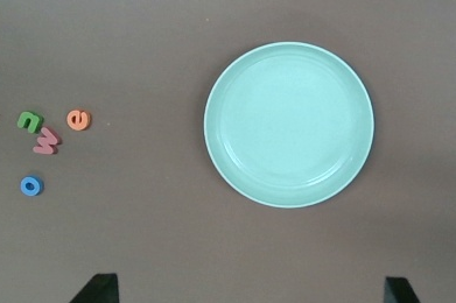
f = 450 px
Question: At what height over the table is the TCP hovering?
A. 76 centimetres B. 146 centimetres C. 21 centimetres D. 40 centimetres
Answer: D

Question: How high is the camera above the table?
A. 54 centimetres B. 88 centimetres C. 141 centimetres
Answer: A

